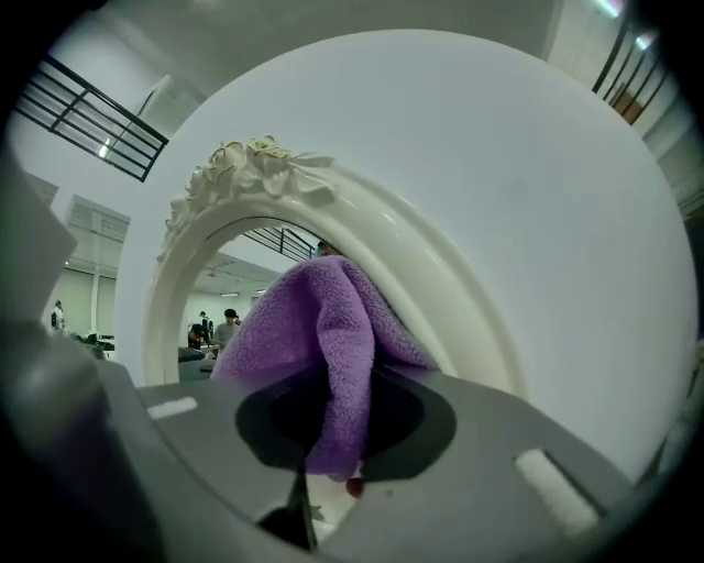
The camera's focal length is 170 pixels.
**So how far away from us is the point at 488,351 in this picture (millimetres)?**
Around 62 mm.

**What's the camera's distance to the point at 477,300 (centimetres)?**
It's 7.0 cm away.

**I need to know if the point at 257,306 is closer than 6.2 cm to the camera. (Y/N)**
N.

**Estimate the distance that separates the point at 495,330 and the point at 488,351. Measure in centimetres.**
Close to 1.1 cm.

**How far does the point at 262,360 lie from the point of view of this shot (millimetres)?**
About 90 mm.

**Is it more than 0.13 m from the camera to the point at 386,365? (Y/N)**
N.

